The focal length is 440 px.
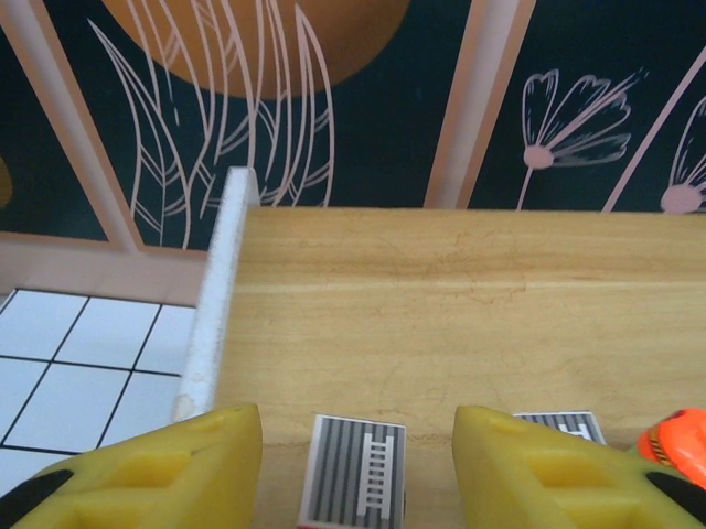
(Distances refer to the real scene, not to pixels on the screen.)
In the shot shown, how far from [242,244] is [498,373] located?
131 mm

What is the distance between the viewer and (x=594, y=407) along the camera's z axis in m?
0.168

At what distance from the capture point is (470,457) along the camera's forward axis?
0.082 meters

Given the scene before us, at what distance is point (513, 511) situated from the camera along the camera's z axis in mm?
62

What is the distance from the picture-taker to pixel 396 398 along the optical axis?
16.6 cm

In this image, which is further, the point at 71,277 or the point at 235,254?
the point at 71,277

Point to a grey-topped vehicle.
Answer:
(353, 479)

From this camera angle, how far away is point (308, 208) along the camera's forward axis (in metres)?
0.234

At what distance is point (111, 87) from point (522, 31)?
32.7cm

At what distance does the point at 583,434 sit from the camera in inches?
4.79

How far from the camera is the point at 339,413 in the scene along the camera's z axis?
0.161 m

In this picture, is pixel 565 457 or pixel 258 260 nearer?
pixel 565 457

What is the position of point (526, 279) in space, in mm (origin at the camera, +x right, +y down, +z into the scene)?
(85, 6, 210)

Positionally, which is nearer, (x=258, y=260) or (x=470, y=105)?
(x=258, y=260)

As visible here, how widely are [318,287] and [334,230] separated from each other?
3.8cm

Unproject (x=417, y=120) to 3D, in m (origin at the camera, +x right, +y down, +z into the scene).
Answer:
(0.056, -0.123, 0.365)

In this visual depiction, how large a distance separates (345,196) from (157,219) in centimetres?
21.1

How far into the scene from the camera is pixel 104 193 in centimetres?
45.0
